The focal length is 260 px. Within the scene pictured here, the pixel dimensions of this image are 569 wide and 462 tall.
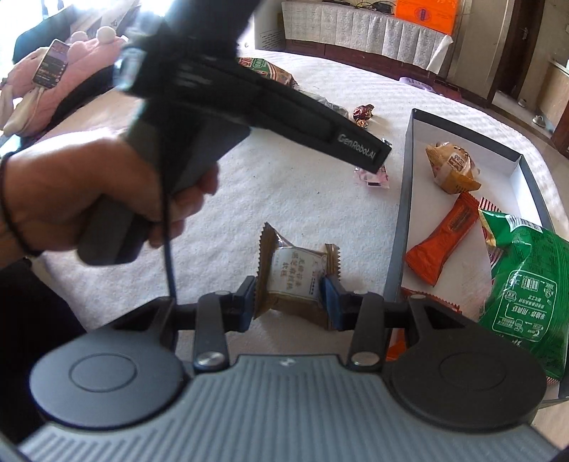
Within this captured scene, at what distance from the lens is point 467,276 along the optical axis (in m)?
0.180

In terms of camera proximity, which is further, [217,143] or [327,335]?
[327,335]

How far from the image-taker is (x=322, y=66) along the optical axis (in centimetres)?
47.9

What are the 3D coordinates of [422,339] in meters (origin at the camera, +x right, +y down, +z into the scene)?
(0.037, 0.033, 0.061)

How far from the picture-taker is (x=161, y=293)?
174 millimetres

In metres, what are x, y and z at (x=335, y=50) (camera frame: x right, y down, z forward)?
(0.341, -1.249, 1.649)

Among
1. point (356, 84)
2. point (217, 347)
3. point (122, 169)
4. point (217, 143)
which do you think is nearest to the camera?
point (217, 347)

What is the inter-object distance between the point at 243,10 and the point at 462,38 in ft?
7.525

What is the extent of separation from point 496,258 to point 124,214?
0.262 m

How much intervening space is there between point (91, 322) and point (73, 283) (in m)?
0.046

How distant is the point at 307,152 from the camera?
281 mm

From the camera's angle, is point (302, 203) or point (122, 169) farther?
point (302, 203)

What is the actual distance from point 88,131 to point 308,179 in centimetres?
38.1

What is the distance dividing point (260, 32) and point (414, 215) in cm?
200.5

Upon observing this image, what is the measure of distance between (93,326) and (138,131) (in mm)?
155

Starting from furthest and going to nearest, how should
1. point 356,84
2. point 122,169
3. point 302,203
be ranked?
point 356,84
point 302,203
point 122,169

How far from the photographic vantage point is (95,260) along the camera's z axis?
0.122 metres

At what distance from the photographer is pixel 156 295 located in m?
0.172

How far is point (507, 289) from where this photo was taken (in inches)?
4.62

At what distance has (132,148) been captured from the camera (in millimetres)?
107

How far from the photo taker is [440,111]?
382 millimetres

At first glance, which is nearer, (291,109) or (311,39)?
(291,109)

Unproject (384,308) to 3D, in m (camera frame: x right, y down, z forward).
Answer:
(0.032, 0.031, 0.083)
